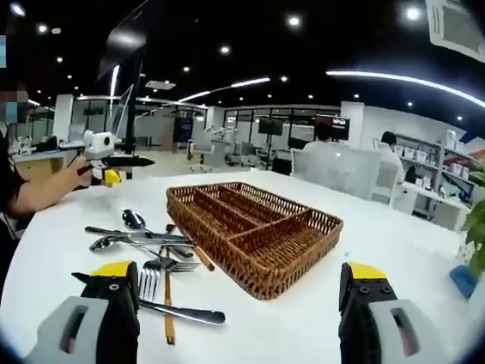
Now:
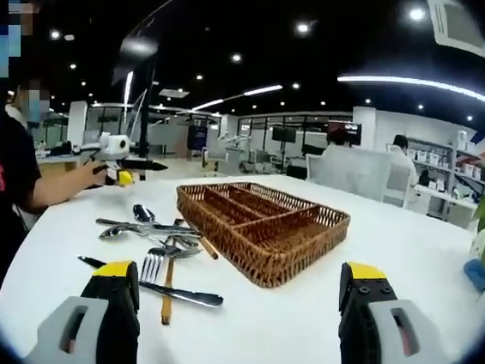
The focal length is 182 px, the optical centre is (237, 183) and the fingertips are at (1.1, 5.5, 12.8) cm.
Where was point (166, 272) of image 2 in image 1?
[164, 289]
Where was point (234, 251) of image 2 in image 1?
[231, 262]
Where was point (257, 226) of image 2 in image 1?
[253, 235]
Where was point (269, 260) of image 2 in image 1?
[268, 275]
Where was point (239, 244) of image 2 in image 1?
[236, 257]
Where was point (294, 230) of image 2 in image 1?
[288, 235]
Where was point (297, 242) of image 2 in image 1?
[291, 249]
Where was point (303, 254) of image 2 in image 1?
[299, 265]
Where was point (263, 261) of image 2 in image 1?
[263, 276]
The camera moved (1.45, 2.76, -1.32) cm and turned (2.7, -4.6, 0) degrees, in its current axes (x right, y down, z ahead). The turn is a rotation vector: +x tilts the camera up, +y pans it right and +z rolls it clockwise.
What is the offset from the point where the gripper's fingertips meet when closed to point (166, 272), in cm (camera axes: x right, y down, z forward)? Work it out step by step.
Same point in image 1: (164, 289)
Lens distortion: too large to triangulate
Depth by eye ≈ 21.2 cm
Right of the camera ≈ -9.6 cm
Down from the camera ≈ 12.2 cm
From the fingertips = (right, down, depth) - fingertips = (-9.6, 12.2, 21.2) - (1.1, 5.5, 12.8) = (-10.7, 6.7, 8.4) cm
Between the fingers? no
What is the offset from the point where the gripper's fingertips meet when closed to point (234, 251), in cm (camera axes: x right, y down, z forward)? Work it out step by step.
Same point in image 1: (231, 262)
Lens distortion: too large to triangulate
Depth by eye ≈ 24.2 cm
Right of the camera ≈ -0.3 cm
Down from the camera ≈ 9.5 cm
From the fingertips = (right, down, depth) - fingertips = (-0.3, 9.5, 24.2) - (1.1, 5.5, 12.8) = (-1.4, 4.0, 11.4) cm
Between the fingers? no
